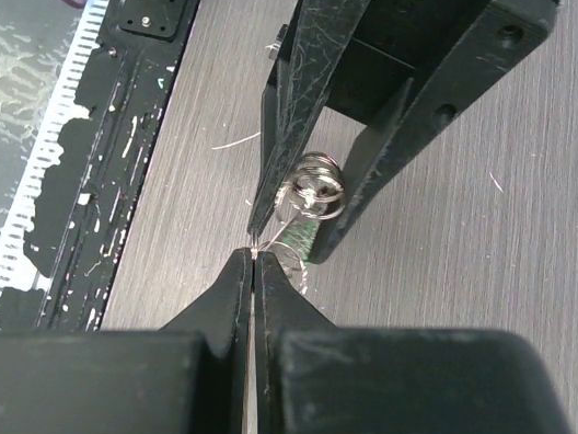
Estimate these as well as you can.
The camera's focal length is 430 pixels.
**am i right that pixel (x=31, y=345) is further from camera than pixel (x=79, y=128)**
no

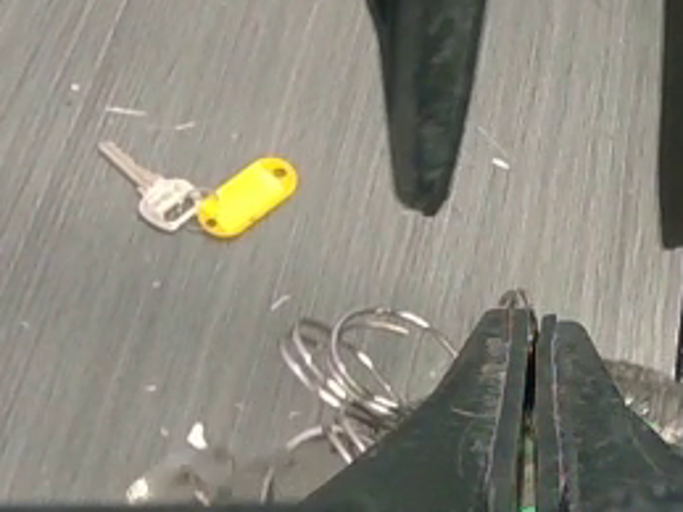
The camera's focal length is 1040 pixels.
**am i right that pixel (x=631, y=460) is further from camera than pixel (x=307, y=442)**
no

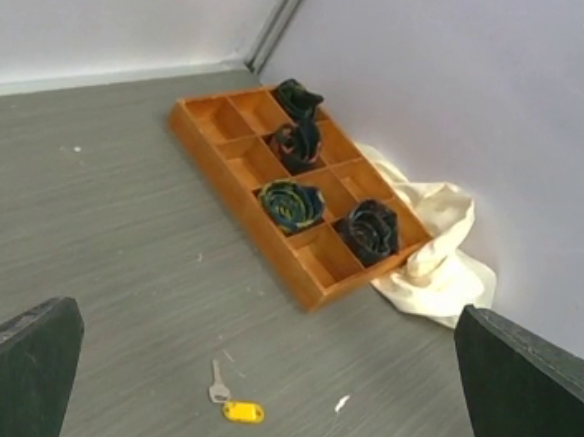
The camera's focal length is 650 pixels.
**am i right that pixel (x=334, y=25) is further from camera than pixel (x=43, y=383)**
yes

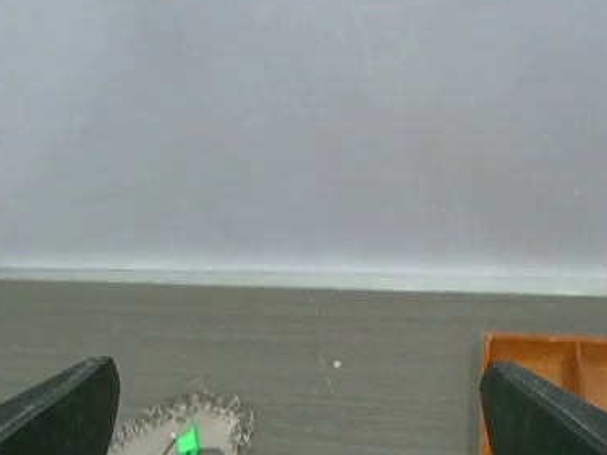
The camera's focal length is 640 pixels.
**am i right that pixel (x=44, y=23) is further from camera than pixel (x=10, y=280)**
no

